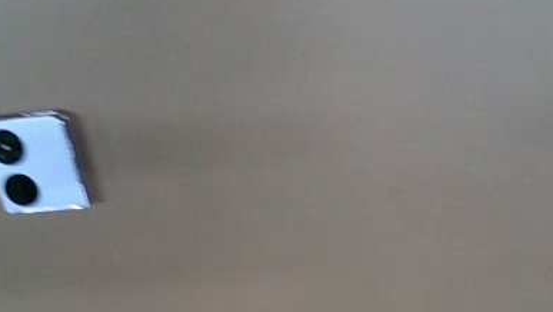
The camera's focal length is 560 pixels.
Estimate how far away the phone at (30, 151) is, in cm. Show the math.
Real span ≈ 8.7 cm
Edges: (23, 114), (43, 213)
Apparent span = √((43 - 23)² + (213 - 114)²) = 101 px
Depth = focal length × real span / apparent span = 560 × 8.7 / 101 = 48.2 cm
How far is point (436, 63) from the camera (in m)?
0.42
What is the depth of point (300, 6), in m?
0.40
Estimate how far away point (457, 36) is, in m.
0.41
